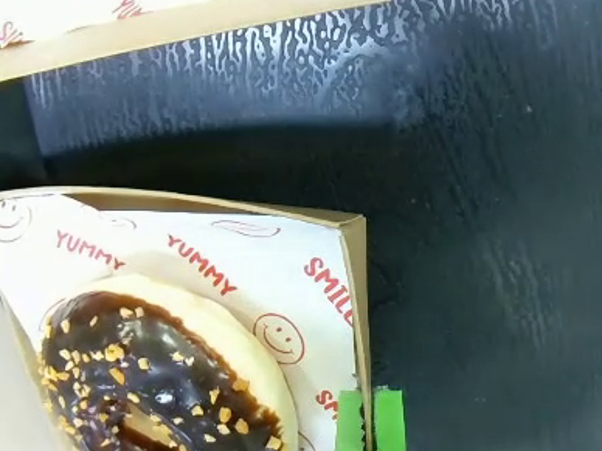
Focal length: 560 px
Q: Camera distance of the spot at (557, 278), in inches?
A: The camera sees the spot at (557, 278) at a depth of 6.6 inches.
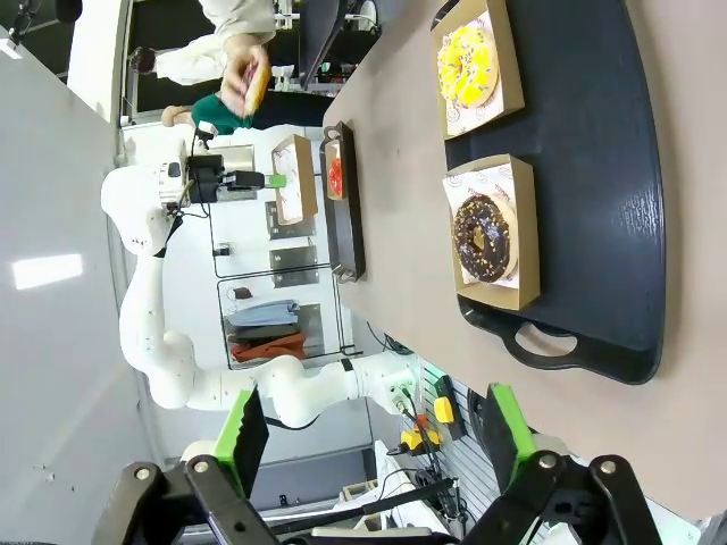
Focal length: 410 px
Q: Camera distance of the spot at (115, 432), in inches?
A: The camera sees the spot at (115, 432) at a depth of 120.5 inches.
